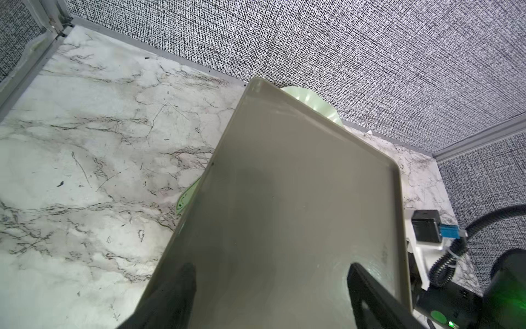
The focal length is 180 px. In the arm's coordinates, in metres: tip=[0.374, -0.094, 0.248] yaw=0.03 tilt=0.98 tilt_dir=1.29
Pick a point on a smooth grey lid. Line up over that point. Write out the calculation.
Smooth grey lid: at (283, 186)
Going straight down, the gripper lands at: (245, 267)
Error right in the picture ≈ 0.030 m
Error up in the picture ≈ 0.058 m
Picture right, in the arm's axes = (cos(yaw), sin(yaw)) = (cos(0.03), sin(0.03)) = (1.000, 0.030)
Picture up, in the arm's axes = (-sin(yaw), cos(yaw)) = (-0.030, 1.000)
Move = error right × picture right + error up × picture up = 0.030 × (1.000, 0.030) + 0.058 × (-0.030, 1.000) = (0.028, 0.059) m
Goal = tip + move = (0.374, -0.094) + (0.028, 0.059) = (0.402, -0.035) m
Distance to move = √(0.028² + 0.059²) = 0.065 m
Lined up to begin with (within 0.02 m)? 0.065 ≥ 0.02, so no
